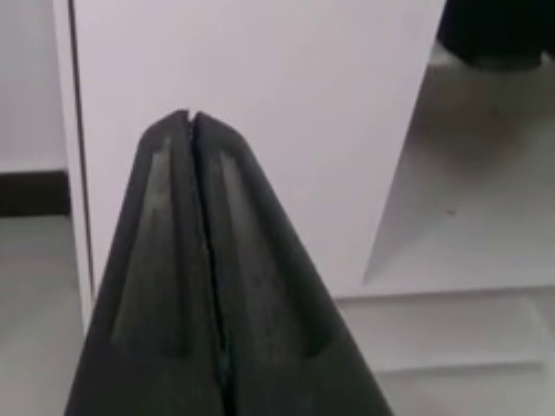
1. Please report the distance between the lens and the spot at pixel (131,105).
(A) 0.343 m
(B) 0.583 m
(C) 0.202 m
(B)
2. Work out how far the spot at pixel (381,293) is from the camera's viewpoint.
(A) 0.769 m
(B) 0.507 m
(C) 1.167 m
(A)
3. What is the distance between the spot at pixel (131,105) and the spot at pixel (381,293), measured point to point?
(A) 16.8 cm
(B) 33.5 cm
(B)
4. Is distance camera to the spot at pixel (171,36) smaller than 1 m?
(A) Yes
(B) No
(A)
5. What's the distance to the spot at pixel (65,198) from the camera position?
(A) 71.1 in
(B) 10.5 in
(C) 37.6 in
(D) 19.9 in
(C)
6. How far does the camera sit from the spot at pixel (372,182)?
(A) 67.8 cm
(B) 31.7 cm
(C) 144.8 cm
(A)
